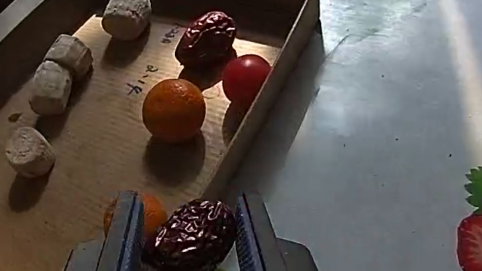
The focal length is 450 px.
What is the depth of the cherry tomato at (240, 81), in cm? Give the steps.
True size ≈ 3.0 cm
Edges: (229, 101), (256, 55)
Size in the image = √((256 - 229)² + (101 - 55)²) = 53 px
Depth = focal length × true size / size in the image = 450 × 3.0 / 53 = 25.5 cm
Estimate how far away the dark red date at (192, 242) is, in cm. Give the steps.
True size ≈ 1.9 cm
Edges: (169, 216), (217, 270)
Size in the image = √((217 - 169)² + (270 - 216)²) = 72 px
Depth = focal length × true size / size in the image = 450 × 1.9 / 72 = 11.9 cm
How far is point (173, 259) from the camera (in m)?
0.11
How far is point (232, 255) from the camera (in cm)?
20.6
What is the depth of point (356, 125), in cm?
23.7
